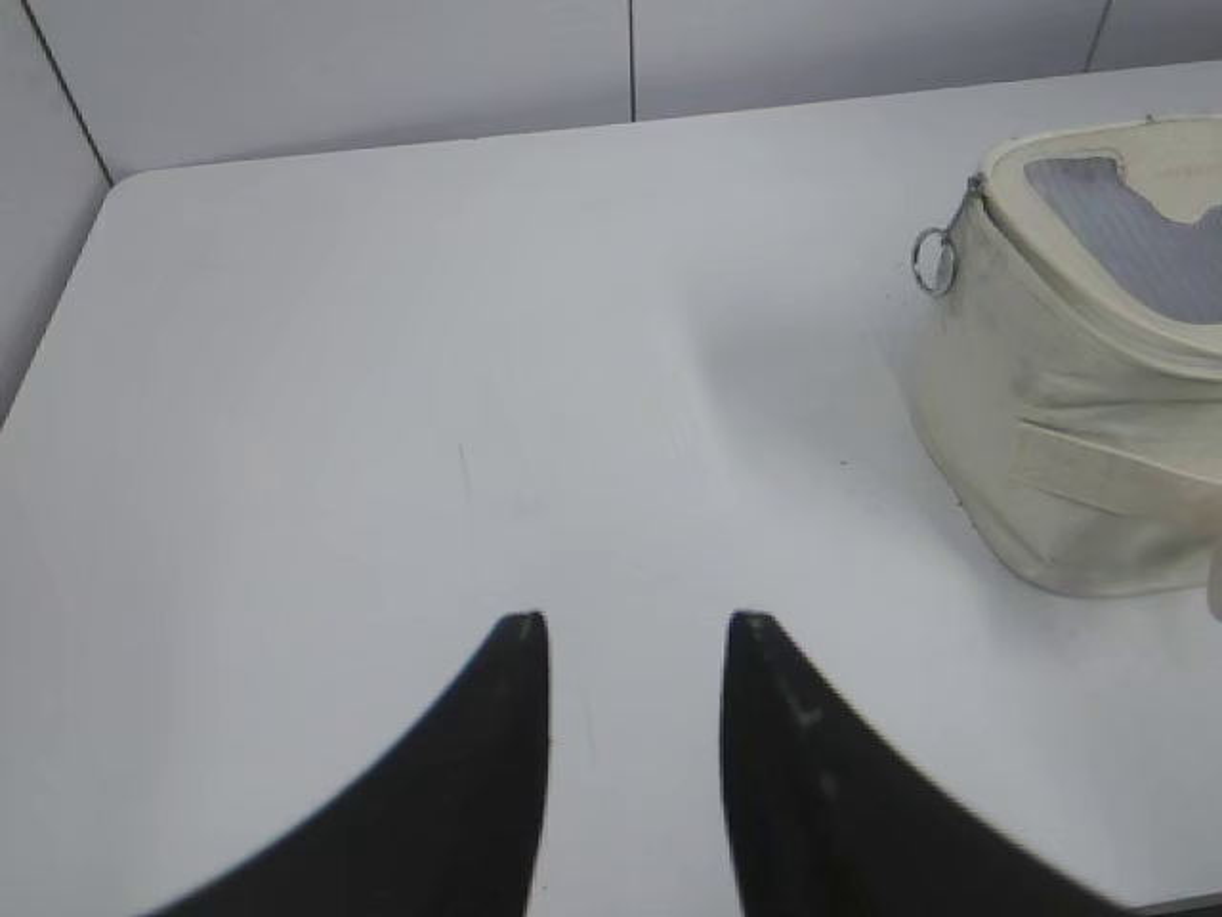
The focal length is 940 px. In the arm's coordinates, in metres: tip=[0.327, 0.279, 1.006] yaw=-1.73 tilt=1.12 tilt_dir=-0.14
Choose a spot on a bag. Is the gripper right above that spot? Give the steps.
Bag: at (1070, 421)
Spot straight below the gripper: below the image
Error right in the image ≈ 0.156 m
Error up in the image ≈ 0.182 m
Image right, in the arm's axes = (cos(yaw), sin(yaw)) = (cos(-1.73), sin(-1.73)) = (-0.159, -0.987)
Image up, in the arm's axes = (-sin(yaw), cos(yaw)) = (0.987, -0.159)
Move = error right × image right + error up × image up = 0.156 × (-0.159, -0.987) + 0.182 × (0.987, -0.159) = (0.155, -0.183) m
Goal = tip + move = (0.327, 0.279) + (0.155, -0.183) = (0.482, 0.096) m
Length of the move = √(0.155² + (-0.183)²) = 0.240 m
Lined up (within 0.02 m)? 0.240 ≥ 0.02, so no
